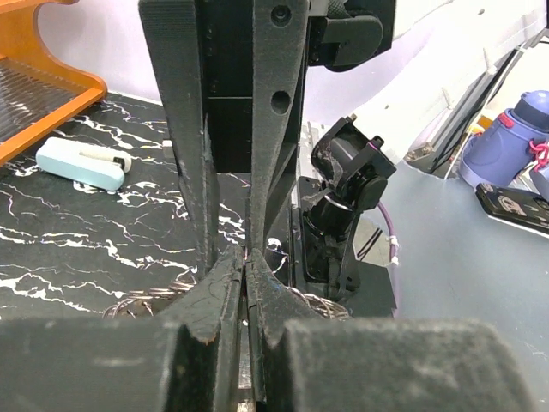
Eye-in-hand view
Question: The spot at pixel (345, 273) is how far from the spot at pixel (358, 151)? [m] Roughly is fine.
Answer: Approx. 0.15 m.

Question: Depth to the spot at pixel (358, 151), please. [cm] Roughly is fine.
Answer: Approx. 41 cm.

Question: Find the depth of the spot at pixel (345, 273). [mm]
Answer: Approx. 456 mm.

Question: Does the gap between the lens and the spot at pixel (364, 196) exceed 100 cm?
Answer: No.

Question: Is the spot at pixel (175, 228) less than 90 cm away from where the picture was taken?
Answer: Yes.

